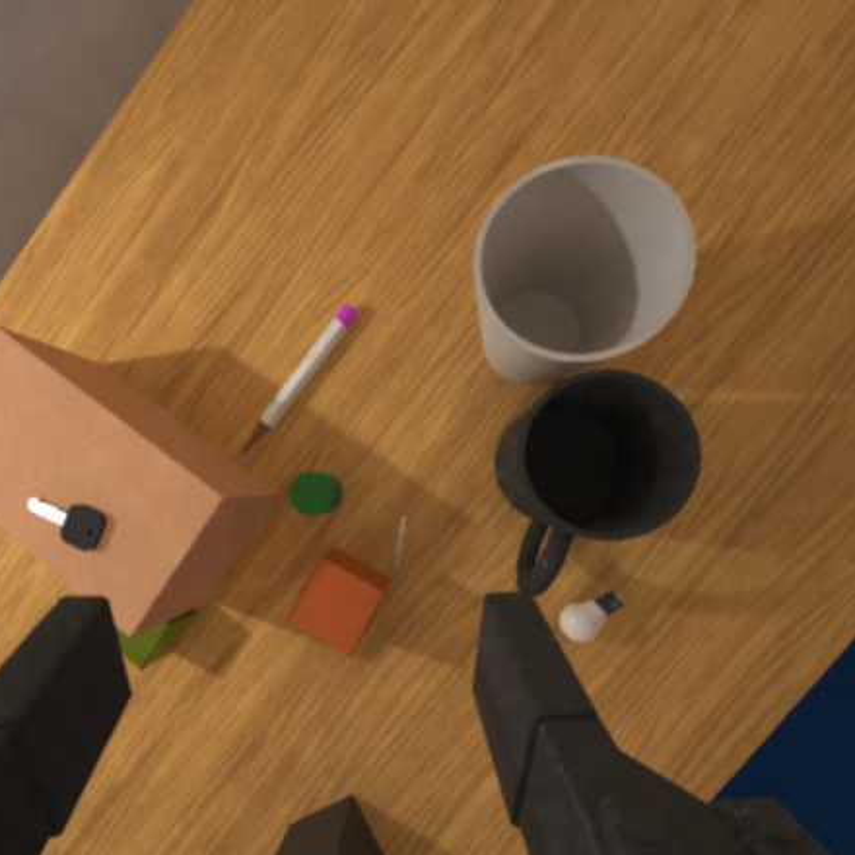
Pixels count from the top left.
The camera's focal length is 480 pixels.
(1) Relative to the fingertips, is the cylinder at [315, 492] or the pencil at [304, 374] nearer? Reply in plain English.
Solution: The cylinder.
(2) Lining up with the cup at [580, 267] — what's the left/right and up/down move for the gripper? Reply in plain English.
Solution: Move 5.2 inches right and 2.8 inches up to align with the cup at [580, 267].
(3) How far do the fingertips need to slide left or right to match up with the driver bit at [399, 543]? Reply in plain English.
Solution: It's 1.6 inches right.
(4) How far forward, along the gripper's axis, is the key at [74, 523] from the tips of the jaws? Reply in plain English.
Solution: Estimated 5.5 inches.
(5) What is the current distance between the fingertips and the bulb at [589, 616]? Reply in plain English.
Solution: It's 8.6 inches.
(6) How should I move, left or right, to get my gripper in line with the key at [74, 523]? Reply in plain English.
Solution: Left, no doubt.
